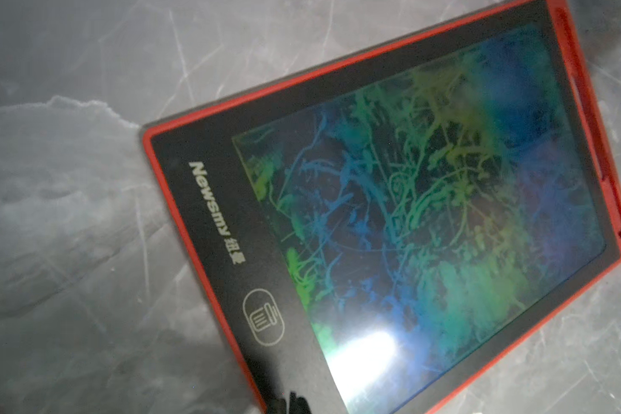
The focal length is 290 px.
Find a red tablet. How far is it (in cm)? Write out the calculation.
Position in the image: (394, 198)
Endpoints: (348, 56), (463, 386)
Size in pixels = sqrt((463 - 348)^2 + (386 - 56)^2) = 349 px
Physical size ≈ 14.5 cm
Distance = focal length * physical size / size in pixels = 290 * 14.5 / 349 = 12.0 cm
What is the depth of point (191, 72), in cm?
10.2
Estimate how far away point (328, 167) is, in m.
0.113
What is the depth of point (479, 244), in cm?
13.4
